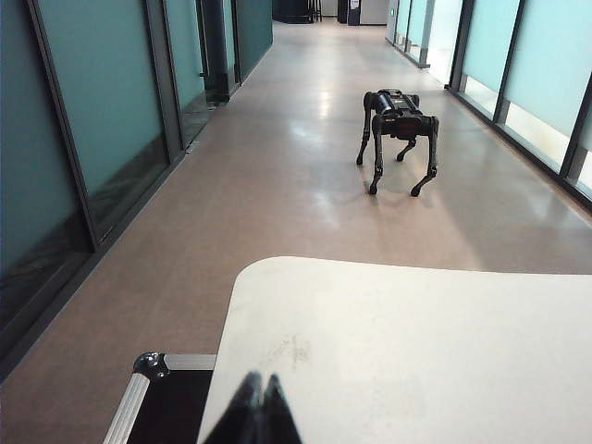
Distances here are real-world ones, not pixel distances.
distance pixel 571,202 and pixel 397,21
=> 5.43 m
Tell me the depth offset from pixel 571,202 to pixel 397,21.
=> 4.45 m
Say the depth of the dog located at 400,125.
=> 2.12 m
